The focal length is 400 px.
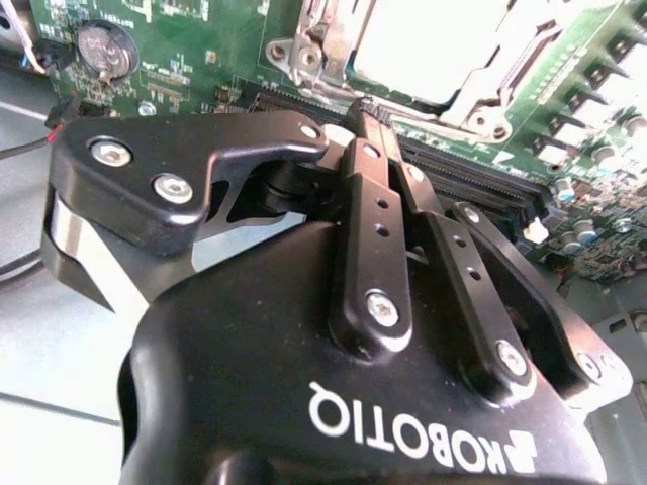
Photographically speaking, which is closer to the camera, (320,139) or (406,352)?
(406,352)

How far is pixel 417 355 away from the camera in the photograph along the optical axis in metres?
0.08

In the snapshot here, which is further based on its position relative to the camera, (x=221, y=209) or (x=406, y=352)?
(x=221, y=209)

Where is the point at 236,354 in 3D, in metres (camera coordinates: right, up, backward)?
(-0.013, -0.018, -0.062)

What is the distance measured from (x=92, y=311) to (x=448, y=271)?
0.458 ft

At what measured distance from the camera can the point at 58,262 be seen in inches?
3.75

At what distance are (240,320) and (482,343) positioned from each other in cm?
4.7

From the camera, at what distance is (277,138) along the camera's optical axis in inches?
4.42

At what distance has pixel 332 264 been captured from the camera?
0.09 meters

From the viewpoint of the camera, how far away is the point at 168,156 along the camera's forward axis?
0.282ft

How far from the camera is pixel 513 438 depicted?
72 millimetres

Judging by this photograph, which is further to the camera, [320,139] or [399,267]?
[320,139]

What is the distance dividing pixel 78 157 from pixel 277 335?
50 mm

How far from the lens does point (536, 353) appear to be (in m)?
0.10

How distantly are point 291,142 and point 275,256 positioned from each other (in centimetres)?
4.5

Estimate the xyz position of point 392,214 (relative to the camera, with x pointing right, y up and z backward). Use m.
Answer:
(0.018, 0.006, -0.101)

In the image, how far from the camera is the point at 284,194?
0.13 metres

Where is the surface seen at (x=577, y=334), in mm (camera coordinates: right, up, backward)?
(65, -25, -101)

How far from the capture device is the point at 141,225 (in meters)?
0.08

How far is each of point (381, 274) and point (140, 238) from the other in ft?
0.16
